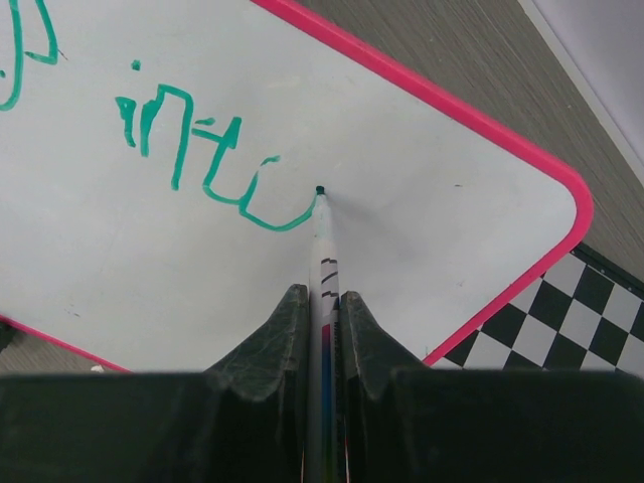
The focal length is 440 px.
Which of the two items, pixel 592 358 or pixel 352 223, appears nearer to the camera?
pixel 352 223

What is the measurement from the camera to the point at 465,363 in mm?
373

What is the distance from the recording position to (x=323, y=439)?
97mm

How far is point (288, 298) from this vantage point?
0.13m

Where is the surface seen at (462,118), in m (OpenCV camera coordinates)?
(0.052, -0.045, 0.159)

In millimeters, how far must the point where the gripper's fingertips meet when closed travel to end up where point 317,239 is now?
23

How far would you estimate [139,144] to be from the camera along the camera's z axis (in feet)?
0.63

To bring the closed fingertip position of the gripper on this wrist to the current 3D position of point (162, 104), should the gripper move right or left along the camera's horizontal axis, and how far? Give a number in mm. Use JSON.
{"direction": "left", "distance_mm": 66}

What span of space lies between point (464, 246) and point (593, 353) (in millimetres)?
300

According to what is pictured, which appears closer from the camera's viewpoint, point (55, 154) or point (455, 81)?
point (55, 154)

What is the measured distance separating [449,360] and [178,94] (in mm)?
304

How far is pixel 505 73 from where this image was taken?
426 millimetres

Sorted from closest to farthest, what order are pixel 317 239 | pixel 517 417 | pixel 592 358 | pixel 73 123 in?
pixel 517 417 → pixel 317 239 → pixel 73 123 → pixel 592 358

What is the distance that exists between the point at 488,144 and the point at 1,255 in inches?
10.83

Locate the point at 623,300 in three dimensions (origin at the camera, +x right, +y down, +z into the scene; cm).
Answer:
(29.3, 5.7, 40.9)

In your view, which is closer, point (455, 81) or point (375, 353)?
point (375, 353)

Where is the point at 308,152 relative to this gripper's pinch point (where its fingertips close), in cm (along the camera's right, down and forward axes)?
(-0.7, -5.7, 3.1)

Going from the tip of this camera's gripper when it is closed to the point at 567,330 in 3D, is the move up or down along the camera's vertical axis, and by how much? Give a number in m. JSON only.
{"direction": "down", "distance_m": 0.063}

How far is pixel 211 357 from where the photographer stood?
0.909 feet

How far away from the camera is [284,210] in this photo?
20.0 centimetres

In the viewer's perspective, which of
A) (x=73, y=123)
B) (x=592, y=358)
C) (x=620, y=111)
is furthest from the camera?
(x=620, y=111)

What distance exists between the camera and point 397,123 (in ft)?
0.54

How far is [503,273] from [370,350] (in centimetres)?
12.8

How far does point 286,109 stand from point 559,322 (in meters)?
0.35

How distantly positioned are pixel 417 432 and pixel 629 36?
50.7 centimetres

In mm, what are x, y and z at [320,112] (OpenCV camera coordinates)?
(0, -50, 168)

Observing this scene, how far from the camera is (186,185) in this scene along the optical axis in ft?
0.66
